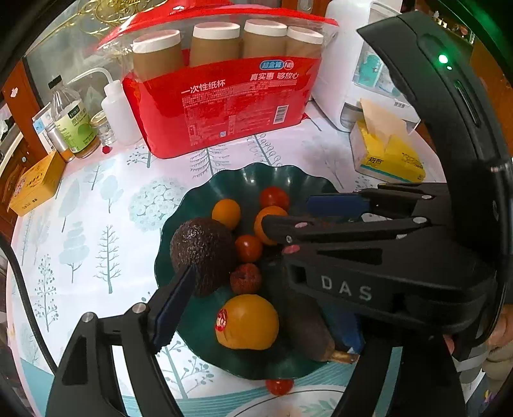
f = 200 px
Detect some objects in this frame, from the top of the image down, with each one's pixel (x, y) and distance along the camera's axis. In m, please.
white plastic squeeze bottle: [118, 112]; 0.239 m
yellow tissue pack: [381, 150]; 0.248 m
dark green scalloped plate: [244, 185]; 0.240 m
red cherry tomato: [272, 195]; 0.217 m
orange fruit: [227, 212]; 0.205 m
dark avocado: [205, 243]; 0.160 m
orange cherry tomato: [249, 248]; 0.186 m
orange fruit: [249, 321]; 0.136 m

